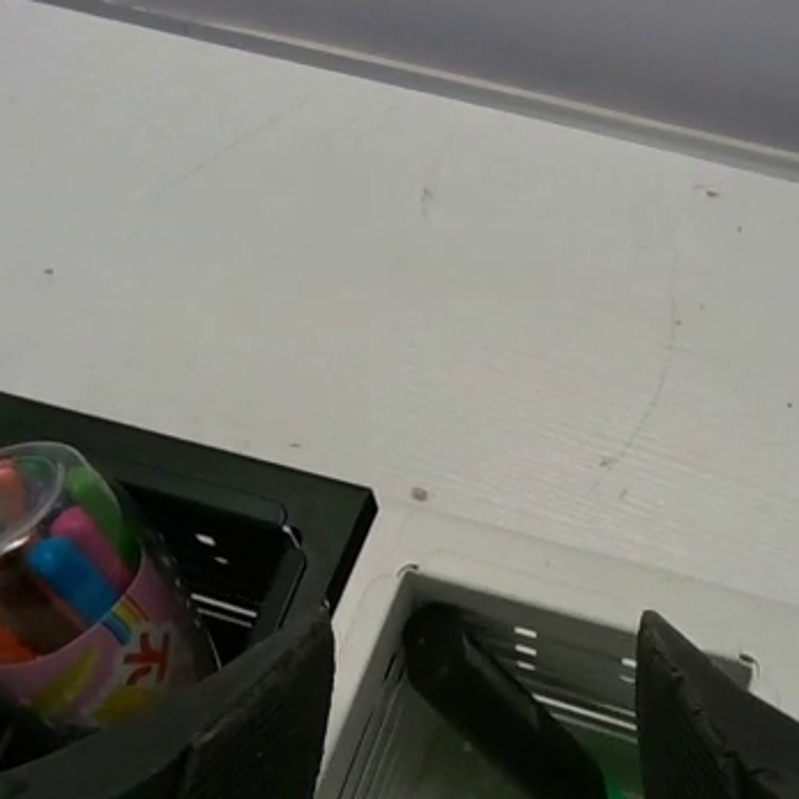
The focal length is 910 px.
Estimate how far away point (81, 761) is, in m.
0.087
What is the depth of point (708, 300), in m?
0.393
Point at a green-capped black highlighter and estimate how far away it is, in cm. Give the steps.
Pixel: (480, 698)
Endpoints: (502, 772), (558, 720)
Apparent span = sqrt((558 - 502)^2 + (772 - 720)^2) = 76 px
Actual span: about 1.8 cm
Distance from the camera = focal length * actual span / apparent span = 910 * 1.8 / 76 = 21.6 cm
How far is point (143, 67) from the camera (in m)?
0.466
